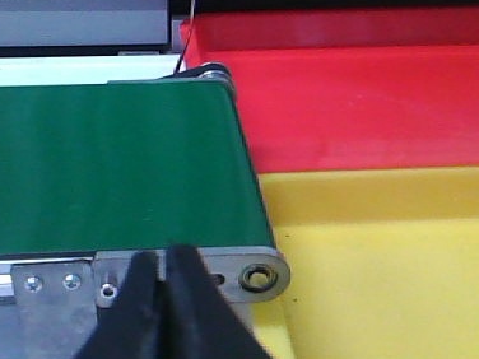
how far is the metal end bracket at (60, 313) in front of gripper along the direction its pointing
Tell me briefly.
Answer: 12.3 centimetres from the fingertips.
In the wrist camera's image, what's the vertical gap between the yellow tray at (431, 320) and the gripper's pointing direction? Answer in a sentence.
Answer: The yellow tray at (431, 320) is 12.8 centimetres down.
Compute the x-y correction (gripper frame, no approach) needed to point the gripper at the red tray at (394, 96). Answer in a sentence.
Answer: The sideways and vertical offset from the gripper's axis to the red tray at (394, 96) is 18.5 centimetres to the right and 8.5 centimetres down.
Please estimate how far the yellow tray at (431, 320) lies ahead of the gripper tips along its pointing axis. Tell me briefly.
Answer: About 16.2 centimetres along the axis.
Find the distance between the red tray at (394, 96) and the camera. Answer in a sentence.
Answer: That's 51.1 centimetres.
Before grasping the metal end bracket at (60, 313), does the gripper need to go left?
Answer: yes
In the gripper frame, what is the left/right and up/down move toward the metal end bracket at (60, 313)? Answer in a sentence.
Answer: It's 4.6 centimetres to the left and 9.6 centimetres down.
